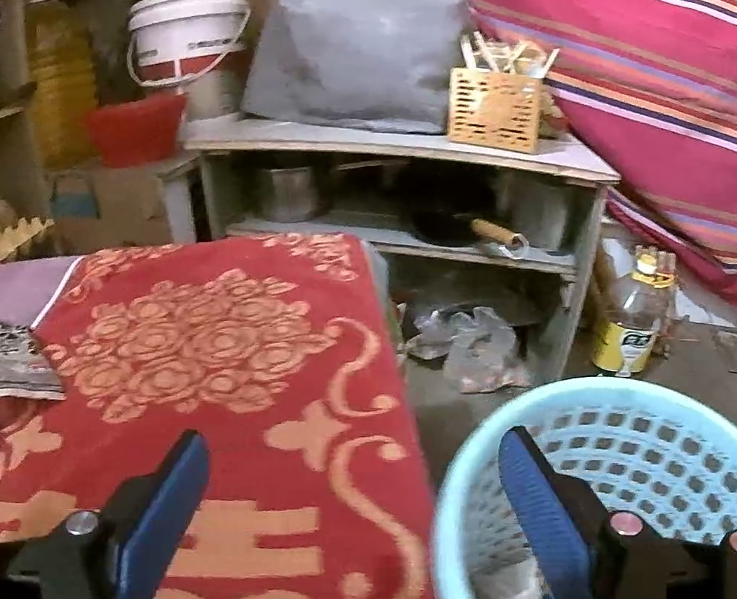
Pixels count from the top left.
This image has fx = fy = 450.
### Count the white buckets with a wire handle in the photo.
One bucket

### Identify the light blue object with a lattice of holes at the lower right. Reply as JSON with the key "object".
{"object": "plastic basket"}

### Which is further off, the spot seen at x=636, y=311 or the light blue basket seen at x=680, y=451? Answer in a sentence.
Of the pair the spot seen at x=636, y=311 and the light blue basket seen at x=680, y=451, the one farther out is the spot seen at x=636, y=311.

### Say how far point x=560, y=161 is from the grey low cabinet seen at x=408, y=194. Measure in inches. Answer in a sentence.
The 3D distance between point x=560, y=161 and the grey low cabinet seen at x=408, y=194 comes to 12.7in.

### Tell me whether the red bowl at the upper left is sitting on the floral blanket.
No, the red bowl is behind the floral blanket, not on it.

